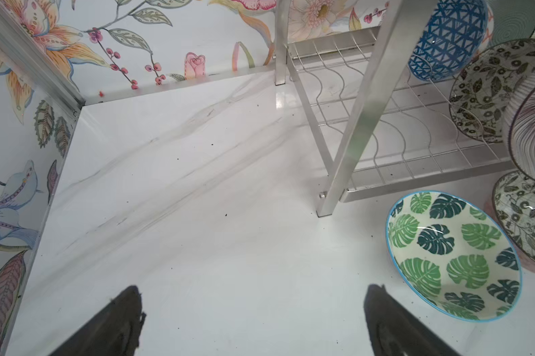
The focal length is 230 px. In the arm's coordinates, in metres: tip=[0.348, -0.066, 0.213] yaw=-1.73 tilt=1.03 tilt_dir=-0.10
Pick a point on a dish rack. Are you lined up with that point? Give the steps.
Dish rack: pixel (368, 138)
Going straight down, the gripper lands at: (267, 315)
Error right in the image ≈ 0.092 m
Error up in the image ≈ 0.113 m
Image right, in the arm's axes = (cos(yaw), sin(yaw)) = (cos(-1.73), sin(-1.73)) = (-0.159, -0.987)
Image up, in the arm's axes = (-sin(yaw), cos(yaw)) = (0.987, -0.159)
Move = error right * image right + error up * image up = 0.092 * (-0.159, -0.987) + 0.113 * (0.987, -0.159) = (0.097, -0.109) m
Goal = tip + move = (0.348, -0.066) + (0.097, -0.109) = (0.445, -0.175) m
Distance to move = sqrt(0.097^2 + (-0.109)^2) = 0.146 m
Lined up (within 0.02 m)? 0.146 >= 0.02, so no
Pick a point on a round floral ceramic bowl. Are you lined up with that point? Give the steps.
Round floral ceramic bowl: pixel (451, 249)
Going straight down, the gripper lands at: (267, 315)
Error right in the image ≈ 0.223 m
Error up in the image ≈ 0.061 m
Image right, in the arm's axes = (cos(yaw), sin(yaw)) = (cos(-1.73), sin(-1.73)) = (-0.159, -0.987)
Image up, in the arm's axes = (-sin(yaw), cos(yaw)) = (0.987, -0.159)
Move = error right * image right + error up * image up = 0.223 * (-0.159, -0.987) + 0.061 * (0.987, -0.159) = (0.025, -0.230) m
Goal = tip + move = (0.348, -0.066) + (0.025, -0.230) = (0.373, -0.296) m
Distance to move = sqrt(0.025^2 + (-0.230)^2) = 0.231 m
Lined up (within 0.02 m)? 0.231 >= 0.02, so no
